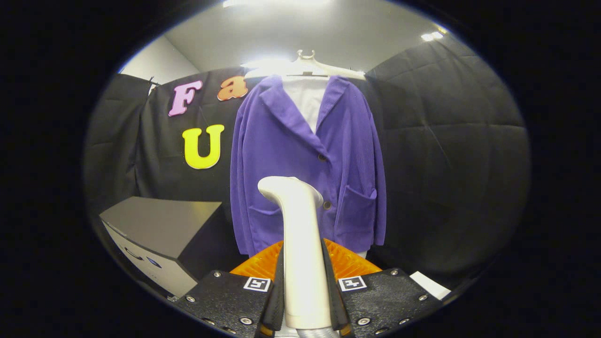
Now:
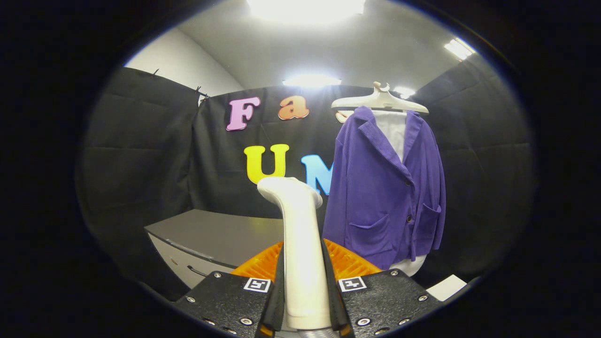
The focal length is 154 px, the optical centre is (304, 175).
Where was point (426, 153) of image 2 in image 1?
[351, 121]
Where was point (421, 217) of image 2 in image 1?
[346, 204]
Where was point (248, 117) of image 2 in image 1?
[188, 101]
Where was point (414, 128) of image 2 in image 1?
[335, 92]
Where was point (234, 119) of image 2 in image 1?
[176, 104]
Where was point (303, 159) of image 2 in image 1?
hidden
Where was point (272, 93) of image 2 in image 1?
[215, 75]
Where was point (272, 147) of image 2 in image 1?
[208, 129]
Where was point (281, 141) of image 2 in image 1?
[217, 121]
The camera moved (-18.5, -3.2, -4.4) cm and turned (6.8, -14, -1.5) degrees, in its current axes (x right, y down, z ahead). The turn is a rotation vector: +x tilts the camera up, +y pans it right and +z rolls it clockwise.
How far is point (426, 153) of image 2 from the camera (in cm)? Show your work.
Match in image 1: (351, 121)
Lens distortion: too large to triangulate
Depth ≈ 38.5 cm
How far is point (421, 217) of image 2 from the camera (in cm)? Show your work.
Match in image 1: (346, 204)
Lens distortion: too large to triangulate
Depth ≈ 36.3 cm
